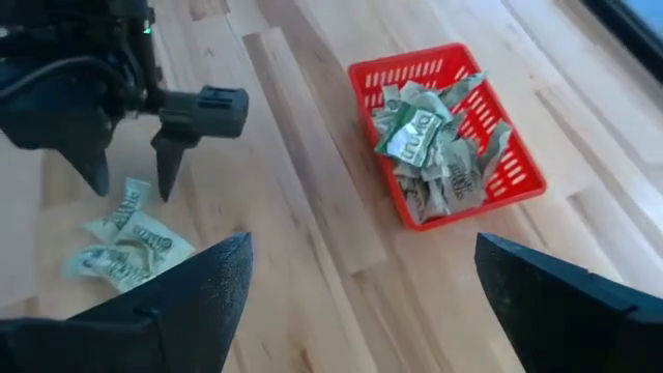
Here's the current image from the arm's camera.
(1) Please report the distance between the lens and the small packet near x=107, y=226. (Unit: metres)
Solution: 0.275 metres.
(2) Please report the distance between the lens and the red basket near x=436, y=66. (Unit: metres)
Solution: 0.310 metres.
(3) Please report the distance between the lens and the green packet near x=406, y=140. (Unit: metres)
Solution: 0.253 metres.
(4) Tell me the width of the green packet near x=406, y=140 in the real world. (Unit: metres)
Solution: 0.032 metres.
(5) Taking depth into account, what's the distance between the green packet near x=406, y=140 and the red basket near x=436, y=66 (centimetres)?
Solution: 10.3 centimetres.
